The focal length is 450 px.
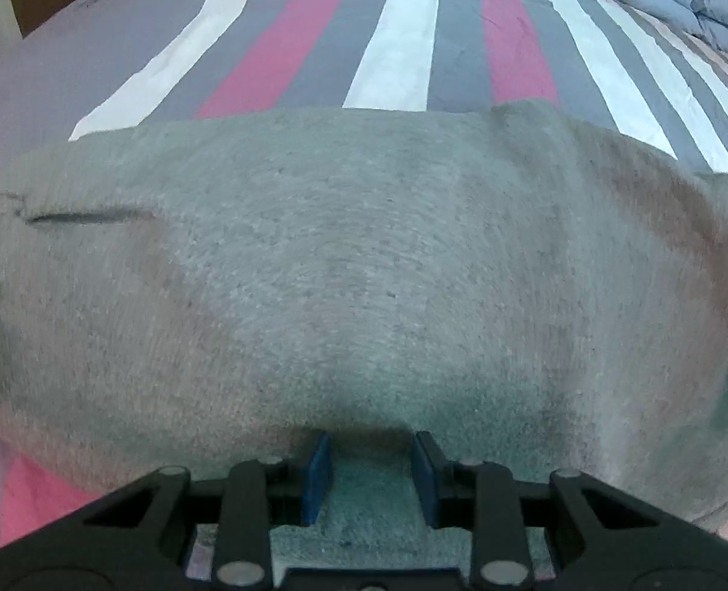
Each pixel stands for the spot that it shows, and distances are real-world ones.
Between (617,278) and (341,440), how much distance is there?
0.518 feet

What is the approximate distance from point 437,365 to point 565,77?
1.099 ft

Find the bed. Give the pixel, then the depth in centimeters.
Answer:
[402, 41], 36.4 centimeters

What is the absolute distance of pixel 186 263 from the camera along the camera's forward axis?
0.575ft

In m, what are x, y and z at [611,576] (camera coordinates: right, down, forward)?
(0.038, 0.042, 0.050)

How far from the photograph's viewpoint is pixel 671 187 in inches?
8.78

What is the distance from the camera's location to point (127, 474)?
5.68 inches

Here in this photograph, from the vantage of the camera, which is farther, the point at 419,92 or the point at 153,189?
the point at 419,92

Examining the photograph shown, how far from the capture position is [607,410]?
16.8 centimetres

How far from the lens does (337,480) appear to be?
0.14 metres

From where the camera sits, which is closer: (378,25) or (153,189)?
(153,189)

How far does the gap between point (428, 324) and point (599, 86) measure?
340mm

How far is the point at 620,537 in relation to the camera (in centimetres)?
5.9

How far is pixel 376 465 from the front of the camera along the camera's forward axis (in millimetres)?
147

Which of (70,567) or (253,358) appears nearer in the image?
(70,567)

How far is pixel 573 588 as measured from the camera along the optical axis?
0.161ft

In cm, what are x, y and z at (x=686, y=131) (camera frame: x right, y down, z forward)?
(31.4, -17.3, 33.3)

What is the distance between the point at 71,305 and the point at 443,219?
6.81 inches
